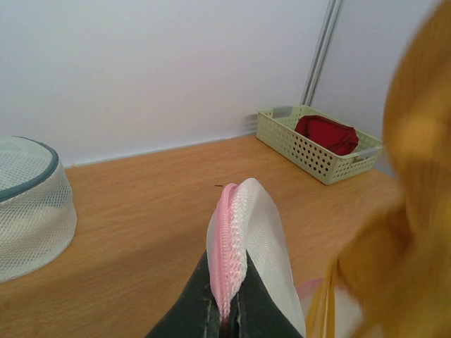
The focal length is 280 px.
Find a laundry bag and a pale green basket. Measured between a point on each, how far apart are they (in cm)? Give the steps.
Laundry bag: at (38, 217), depth ≈ 34.4 cm
Pale green basket: at (328, 167), depth ≈ 62.1 cm
Offset across the image ≈ 47.4 cm
Depth offset = 62.1 − 34.4 = 27.7 cm
Straight-line distance = √(offset across the image² + depth offset²) = √(47.4² + 27.7²) = 54.9 cm
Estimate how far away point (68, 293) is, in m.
0.339
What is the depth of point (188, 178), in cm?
59.1
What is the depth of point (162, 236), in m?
0.442
